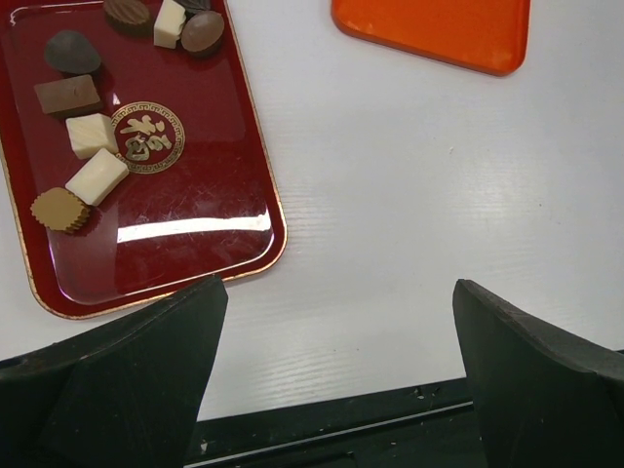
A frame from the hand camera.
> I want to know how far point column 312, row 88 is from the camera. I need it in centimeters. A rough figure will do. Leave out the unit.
35
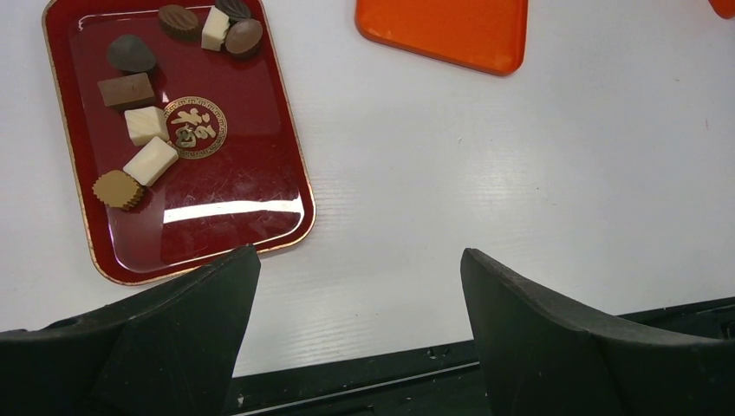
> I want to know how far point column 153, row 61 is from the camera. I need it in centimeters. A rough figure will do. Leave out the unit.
30
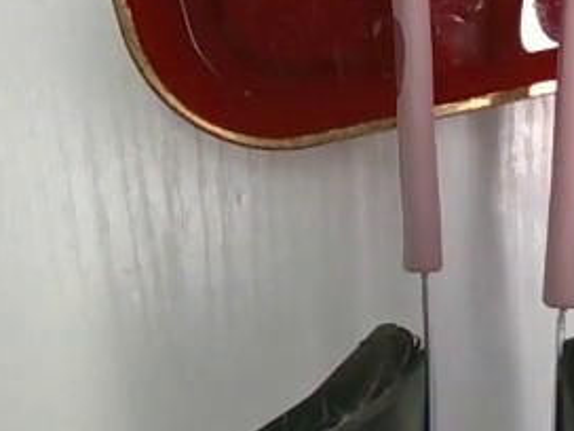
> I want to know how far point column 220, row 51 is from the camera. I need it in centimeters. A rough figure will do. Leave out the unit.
20
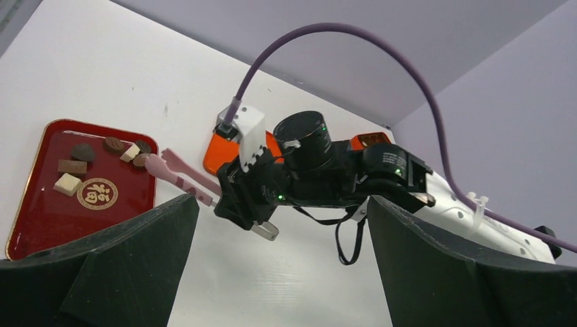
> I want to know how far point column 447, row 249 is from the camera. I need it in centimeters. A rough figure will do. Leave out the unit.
8
